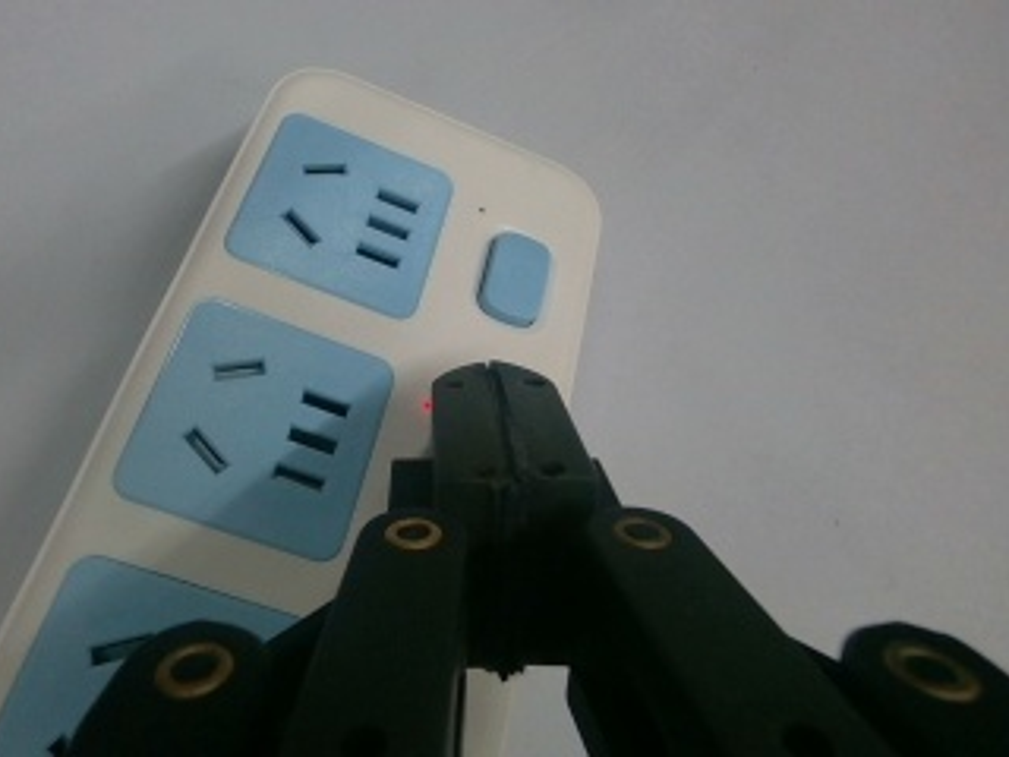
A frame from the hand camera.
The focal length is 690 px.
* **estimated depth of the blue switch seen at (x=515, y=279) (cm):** 12.6
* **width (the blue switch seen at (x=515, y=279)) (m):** 0.012
